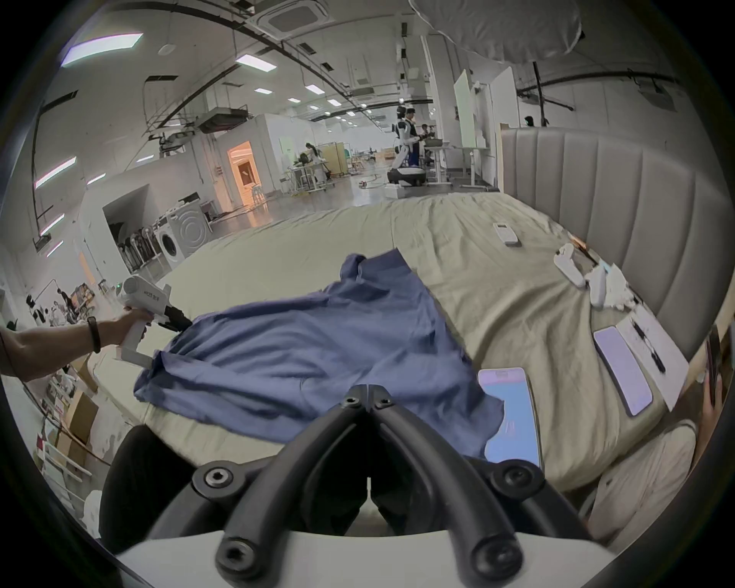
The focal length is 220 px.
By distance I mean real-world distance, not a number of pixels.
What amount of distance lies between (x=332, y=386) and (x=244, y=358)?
0.18 metres

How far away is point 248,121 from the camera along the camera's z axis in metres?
4.92

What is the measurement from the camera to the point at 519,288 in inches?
14.07

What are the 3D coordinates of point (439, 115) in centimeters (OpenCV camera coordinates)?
(180.1, -449.4, 407.1)

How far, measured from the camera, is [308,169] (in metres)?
5.57

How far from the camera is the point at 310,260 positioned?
605 millimetres

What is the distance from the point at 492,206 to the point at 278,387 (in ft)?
3.05

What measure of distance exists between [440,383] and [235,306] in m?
0.44

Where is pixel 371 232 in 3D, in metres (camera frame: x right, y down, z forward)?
(0.012, -0.204, 0.697)

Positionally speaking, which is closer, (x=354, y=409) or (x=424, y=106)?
(x=354, y=409)

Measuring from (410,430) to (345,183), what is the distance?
6126 mm

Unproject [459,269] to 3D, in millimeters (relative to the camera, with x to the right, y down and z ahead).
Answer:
(199, -54, 445)

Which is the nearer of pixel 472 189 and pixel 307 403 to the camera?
pixel 307 403

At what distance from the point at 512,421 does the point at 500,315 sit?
17.9 cm

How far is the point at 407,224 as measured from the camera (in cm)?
70.5

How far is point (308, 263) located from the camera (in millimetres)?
592

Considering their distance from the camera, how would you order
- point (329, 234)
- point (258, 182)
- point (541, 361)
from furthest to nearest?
1. point (258, 182)
2. point (329, 234)
3. point (541, 361)

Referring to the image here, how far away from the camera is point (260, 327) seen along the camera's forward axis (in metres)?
0.38

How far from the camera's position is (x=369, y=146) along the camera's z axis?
6.06 meters

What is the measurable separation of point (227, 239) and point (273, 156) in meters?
6.45

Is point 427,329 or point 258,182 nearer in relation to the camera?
point 427,329

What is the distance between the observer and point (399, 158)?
136.47 inches

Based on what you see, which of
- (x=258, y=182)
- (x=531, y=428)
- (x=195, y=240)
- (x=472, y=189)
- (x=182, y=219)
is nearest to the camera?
(x=531, y=428)
